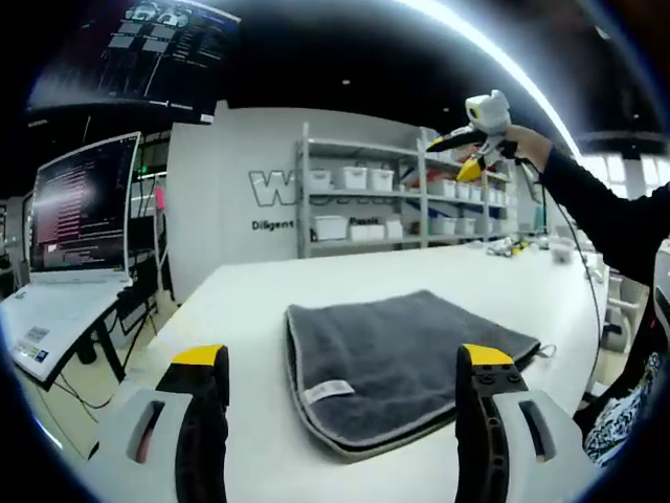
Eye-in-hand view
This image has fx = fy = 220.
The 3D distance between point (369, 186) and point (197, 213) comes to 2.06 m.
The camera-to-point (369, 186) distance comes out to 2.43 m.
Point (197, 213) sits 2.25 m from the camera.
